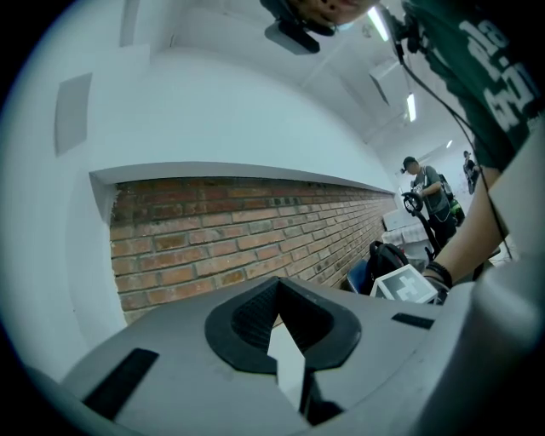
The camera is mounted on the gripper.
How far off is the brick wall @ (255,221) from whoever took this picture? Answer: About 57.4 centimetres
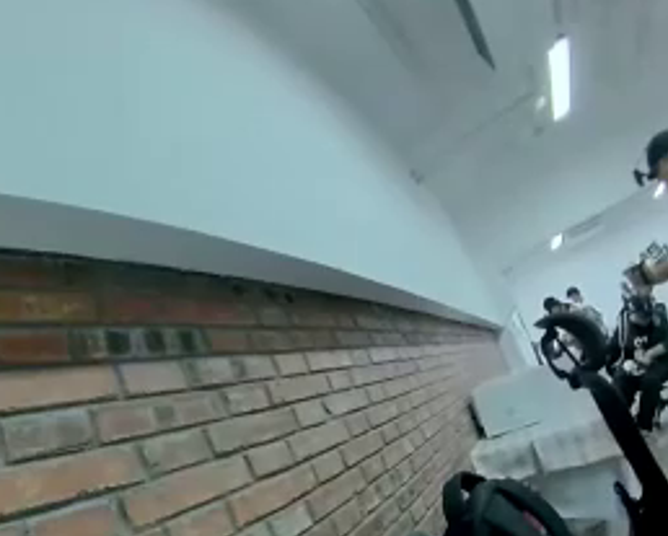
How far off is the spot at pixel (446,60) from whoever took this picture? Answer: About 278.5 centimetres
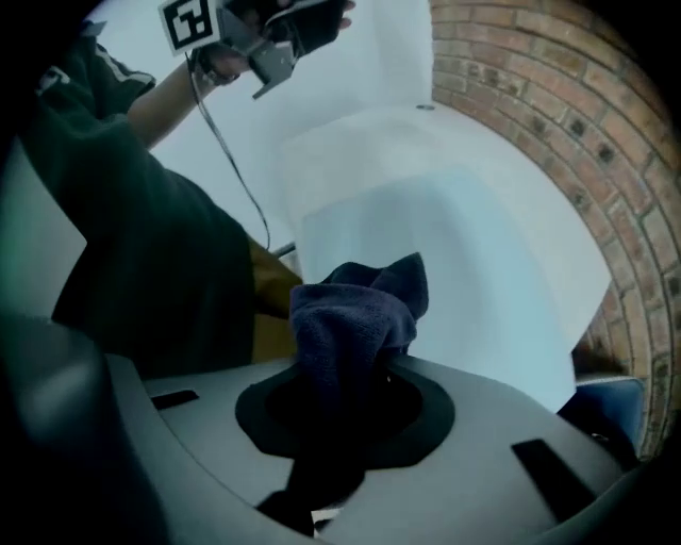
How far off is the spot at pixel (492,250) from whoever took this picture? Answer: About 18.0 centimetres
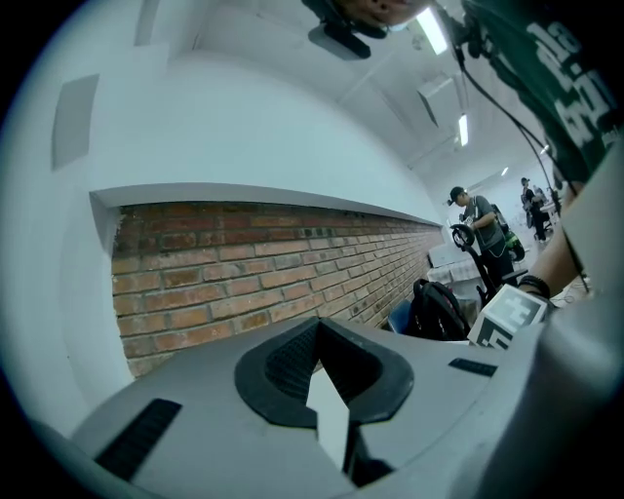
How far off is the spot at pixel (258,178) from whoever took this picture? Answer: About 42.8 centimetres
